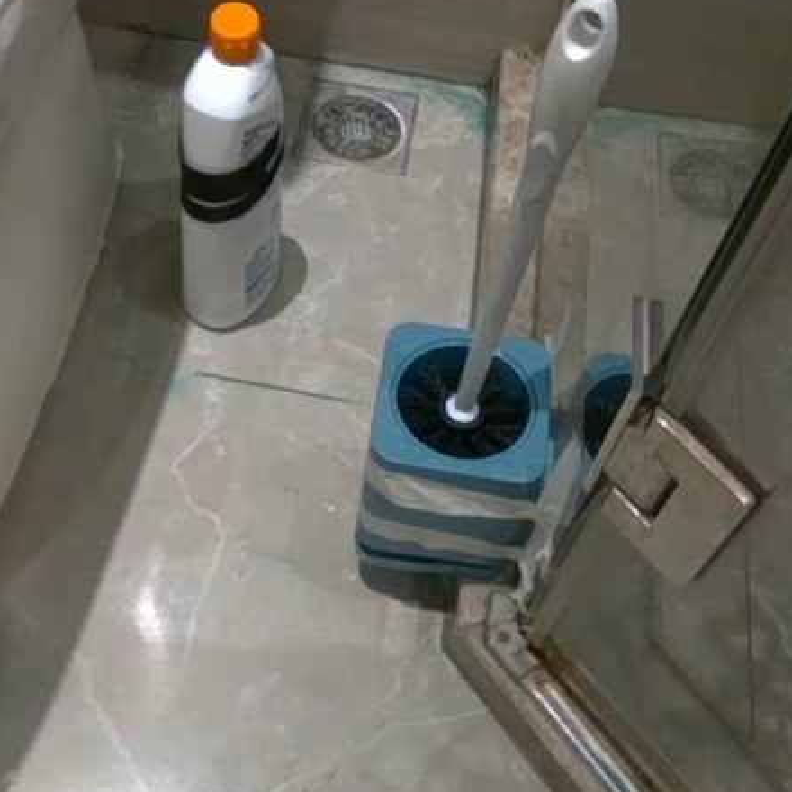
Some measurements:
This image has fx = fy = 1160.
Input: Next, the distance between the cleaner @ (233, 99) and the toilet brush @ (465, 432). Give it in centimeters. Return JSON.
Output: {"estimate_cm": 25.0}
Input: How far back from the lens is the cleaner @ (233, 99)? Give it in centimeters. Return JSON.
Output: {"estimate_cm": 72.0}
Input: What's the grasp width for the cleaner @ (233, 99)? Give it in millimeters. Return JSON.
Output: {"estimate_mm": 71}
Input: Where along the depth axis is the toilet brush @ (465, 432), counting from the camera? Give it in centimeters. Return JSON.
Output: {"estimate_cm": 66.8}
